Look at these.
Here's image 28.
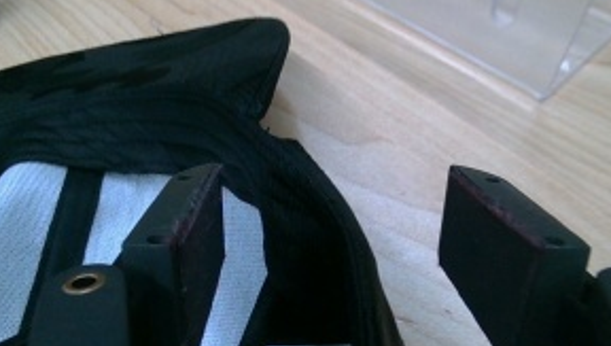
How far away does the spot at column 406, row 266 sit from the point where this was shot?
Its depth is about 0.165 m.
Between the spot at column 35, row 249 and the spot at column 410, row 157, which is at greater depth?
The spot at column 410, row 157.
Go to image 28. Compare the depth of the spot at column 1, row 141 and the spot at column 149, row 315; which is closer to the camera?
The spot at column 149, row 315 is nearer the lens.
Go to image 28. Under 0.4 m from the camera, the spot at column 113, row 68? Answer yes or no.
Yes.
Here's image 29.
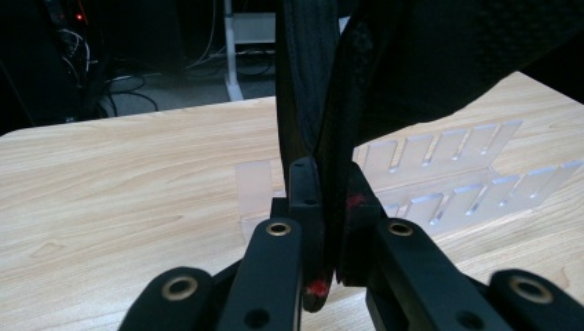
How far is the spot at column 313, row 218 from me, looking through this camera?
It's 0.080 m away.
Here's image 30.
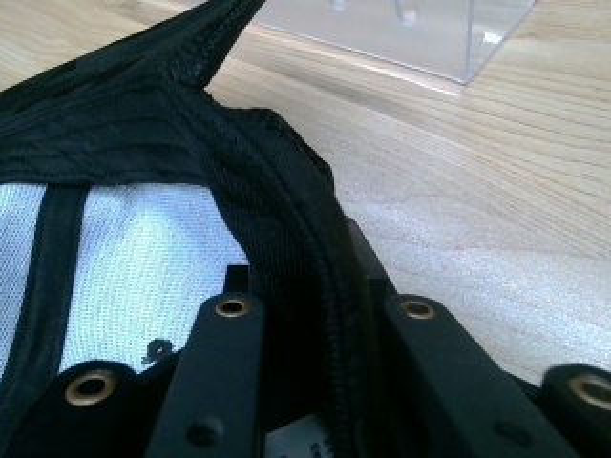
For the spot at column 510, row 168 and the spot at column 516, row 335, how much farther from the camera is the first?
0.029 m more distance.
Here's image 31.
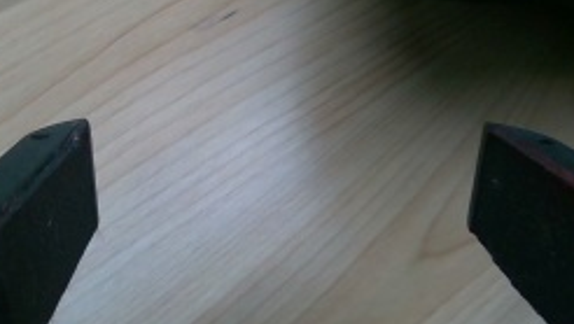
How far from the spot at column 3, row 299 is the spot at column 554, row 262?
It's about 0.081 m.
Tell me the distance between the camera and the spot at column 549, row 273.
Estimated at 0.086 m.
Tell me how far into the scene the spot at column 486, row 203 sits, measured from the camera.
The spot at column 486, row 203 sits about 0.099 m away.
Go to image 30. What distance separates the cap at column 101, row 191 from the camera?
It's about 0.184 m away.
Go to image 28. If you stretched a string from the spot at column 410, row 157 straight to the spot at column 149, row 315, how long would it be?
Best guess: 0.140 m.
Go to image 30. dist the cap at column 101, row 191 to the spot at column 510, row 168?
They're about 0.175 m apart.
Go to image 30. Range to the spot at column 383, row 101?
0.205 m.
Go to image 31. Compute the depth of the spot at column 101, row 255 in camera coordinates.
Maybe 0.171 m.
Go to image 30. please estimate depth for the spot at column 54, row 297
Roughly 0.163 m from the viewpoint.
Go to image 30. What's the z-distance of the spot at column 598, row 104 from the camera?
Roughly 0.176 m from the viewpoint.
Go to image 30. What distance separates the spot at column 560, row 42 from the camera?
Looks like 0.195 m.
